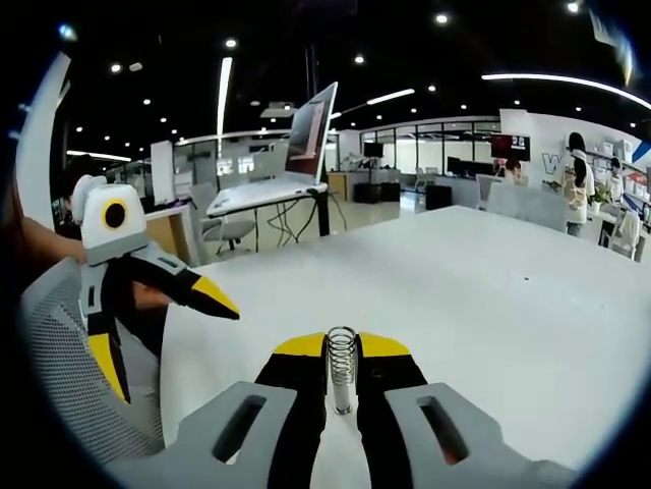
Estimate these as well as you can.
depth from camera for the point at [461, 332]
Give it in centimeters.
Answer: 22.4 centimeters.
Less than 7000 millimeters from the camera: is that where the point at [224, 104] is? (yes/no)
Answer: Yes.
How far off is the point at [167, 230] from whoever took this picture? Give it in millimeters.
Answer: 1468 millimeters.
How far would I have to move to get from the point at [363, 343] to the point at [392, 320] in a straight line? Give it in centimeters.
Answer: 19.3 centimeters.
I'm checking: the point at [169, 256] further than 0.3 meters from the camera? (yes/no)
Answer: No.
